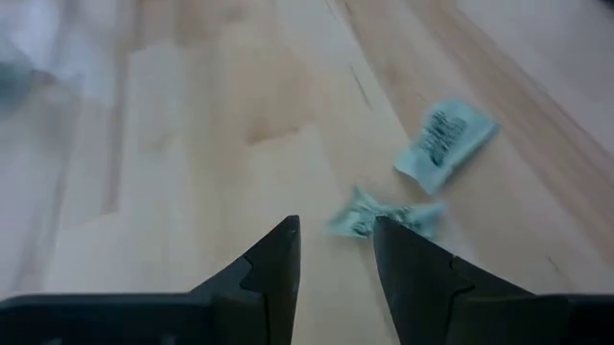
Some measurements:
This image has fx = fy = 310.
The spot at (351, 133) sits 177 millimeters from the camera.
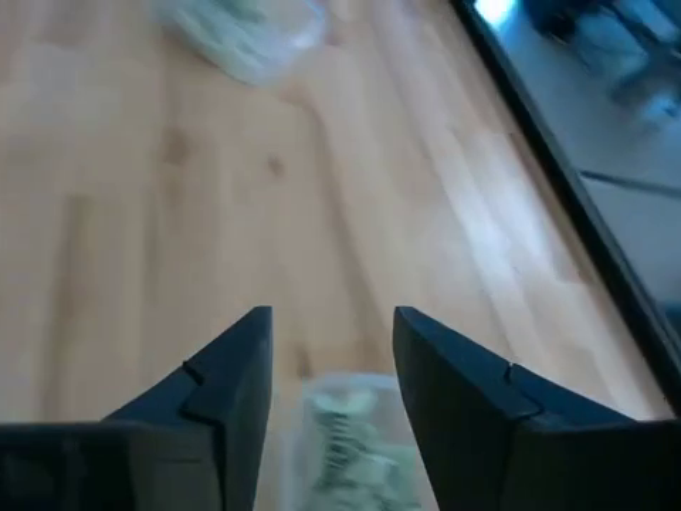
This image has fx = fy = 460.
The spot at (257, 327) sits 92 millimeters from the camera.
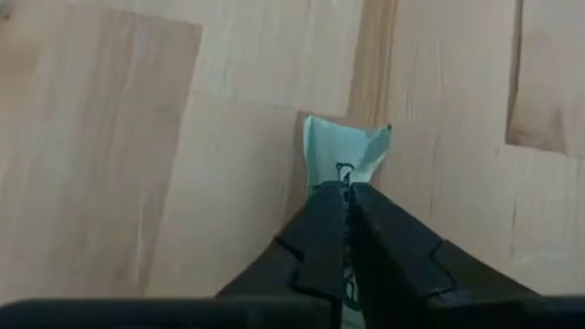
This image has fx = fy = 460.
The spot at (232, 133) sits 123 millimeters from the camera.
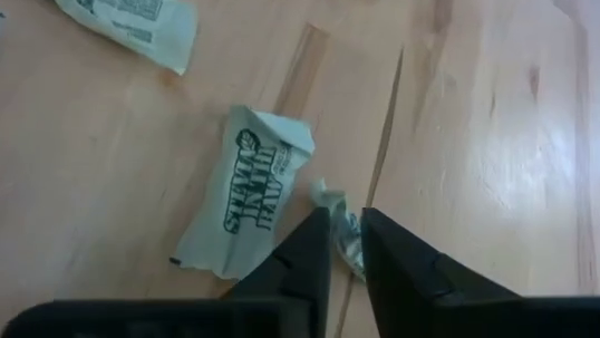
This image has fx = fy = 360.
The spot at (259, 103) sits 125 millimeters from the camera.
